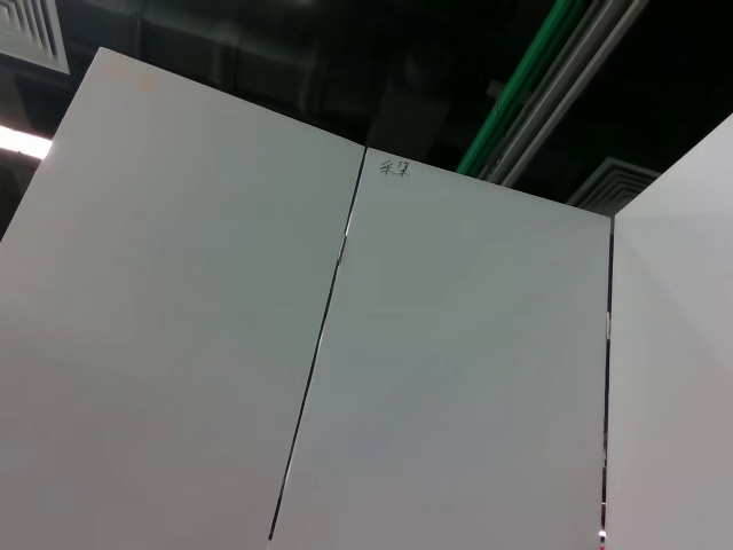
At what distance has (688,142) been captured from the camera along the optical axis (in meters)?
2.48

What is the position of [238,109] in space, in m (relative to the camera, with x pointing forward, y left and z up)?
(0.939, 0.182, 0.226)

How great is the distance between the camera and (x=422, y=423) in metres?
0.85

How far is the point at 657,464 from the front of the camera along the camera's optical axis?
79.6 cm

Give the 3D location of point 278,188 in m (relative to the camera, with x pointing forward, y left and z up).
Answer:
(0.912, 0.125, 0.116)

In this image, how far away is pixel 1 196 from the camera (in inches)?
123.06

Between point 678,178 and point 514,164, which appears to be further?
point 514,164

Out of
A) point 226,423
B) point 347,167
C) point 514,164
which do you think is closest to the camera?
point 226,423

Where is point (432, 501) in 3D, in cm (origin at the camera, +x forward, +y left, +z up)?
(81.2, -6.8, -26.2)

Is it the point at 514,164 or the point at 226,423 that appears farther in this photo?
the point at 514,164

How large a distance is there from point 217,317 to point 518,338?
1.286 feet

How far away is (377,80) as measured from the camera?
7.717 ft

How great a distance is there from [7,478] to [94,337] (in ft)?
0.55

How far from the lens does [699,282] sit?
0.82 meters

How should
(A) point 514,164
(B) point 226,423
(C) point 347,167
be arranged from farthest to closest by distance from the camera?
1. (A) point 514,164
2. (C) point 347,167
3. (B) point 226,423

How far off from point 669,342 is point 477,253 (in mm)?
266

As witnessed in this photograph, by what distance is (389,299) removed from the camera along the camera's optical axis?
0.90 m

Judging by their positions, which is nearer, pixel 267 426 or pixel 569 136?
pixel 267 426

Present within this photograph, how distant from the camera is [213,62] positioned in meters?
2.31

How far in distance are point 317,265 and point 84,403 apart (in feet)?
1.03

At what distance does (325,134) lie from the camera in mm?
957

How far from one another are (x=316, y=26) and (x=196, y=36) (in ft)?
1.27

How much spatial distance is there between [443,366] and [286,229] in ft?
0.87
